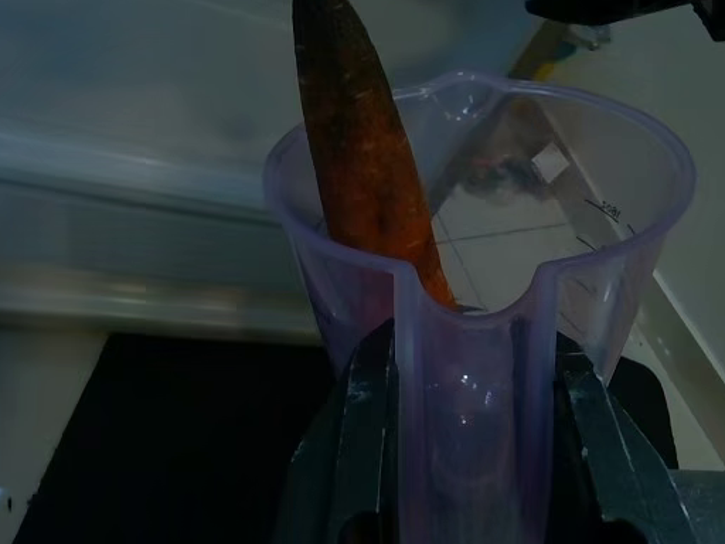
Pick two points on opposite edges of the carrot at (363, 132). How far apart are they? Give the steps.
Real size ~ 2.3 cm
Edges: (311, 149), (401, 121)
Size in pixels = sqrt((401 - 311)**2 + (149 - 121)**2) = 94 px
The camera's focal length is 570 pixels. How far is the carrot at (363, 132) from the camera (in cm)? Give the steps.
Distance from the camera = focal length * real size / size in pixels = 570 * 2.3 / 94 = 13.9 cm
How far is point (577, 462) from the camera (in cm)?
7.2
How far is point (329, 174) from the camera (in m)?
0.136
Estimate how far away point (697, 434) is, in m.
0.959
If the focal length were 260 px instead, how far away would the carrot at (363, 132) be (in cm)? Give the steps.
Distance from the camera = focal length * real size / size in pixels = 260 * 2.3 / 94 = 6.4 cm
